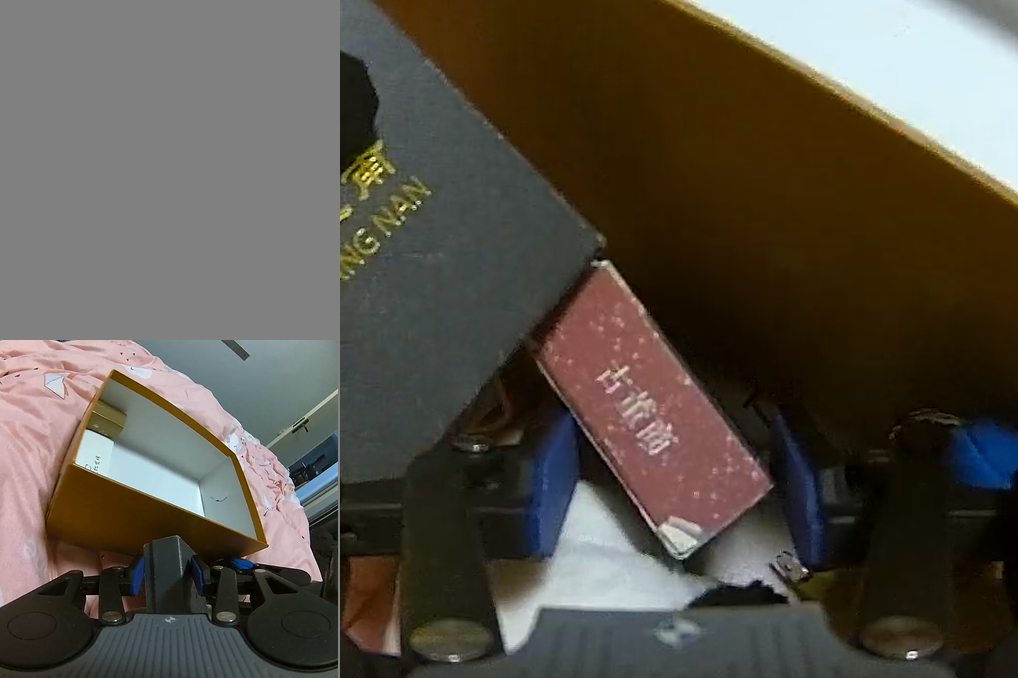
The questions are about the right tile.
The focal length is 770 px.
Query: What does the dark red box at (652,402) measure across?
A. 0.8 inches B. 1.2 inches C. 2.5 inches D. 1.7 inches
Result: A. 0.8 inches
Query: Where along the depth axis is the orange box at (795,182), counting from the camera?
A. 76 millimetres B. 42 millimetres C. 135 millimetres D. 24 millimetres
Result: C. 135 millimetres
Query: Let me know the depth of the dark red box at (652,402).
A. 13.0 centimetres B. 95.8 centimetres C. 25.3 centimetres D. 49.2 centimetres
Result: A. 13.0 centimetres
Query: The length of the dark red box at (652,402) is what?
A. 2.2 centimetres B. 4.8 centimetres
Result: B. 4.8 centimetres
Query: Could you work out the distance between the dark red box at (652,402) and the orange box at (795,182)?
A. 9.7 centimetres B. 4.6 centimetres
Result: B. 4.6 centimetres
